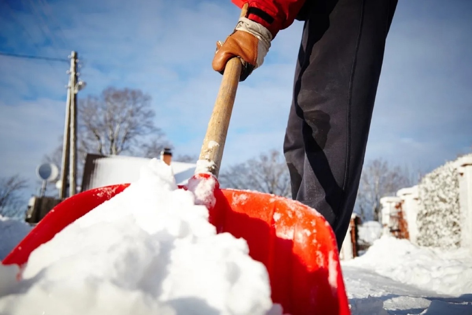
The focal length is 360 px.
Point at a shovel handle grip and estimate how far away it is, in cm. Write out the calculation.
Location: (221, 114)
Endpoints: (208, 171), (246, 2)
Size in pixels = √((246 - 208)² + (171 - 2)²) = 173 px
Physical size ≈ 37.7 cm
Distance = focal length · physical size / size in pixels = 360 · 37.7 / 173 = 78.5 cm
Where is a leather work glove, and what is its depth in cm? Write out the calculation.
Location: (243, 47)
Endpoints: (215, 70), (266, 28)
Size in pixels = √((266 - 215)² + (70 - 28)²) = 66 px
Physical size ≈ 15.8 cm
Distance = focal length · physical size / size in pixels = 360 · 15.8 / 66 = 86.2 cm
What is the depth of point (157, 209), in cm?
65.9
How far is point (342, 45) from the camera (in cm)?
87.5
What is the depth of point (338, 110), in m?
0.852
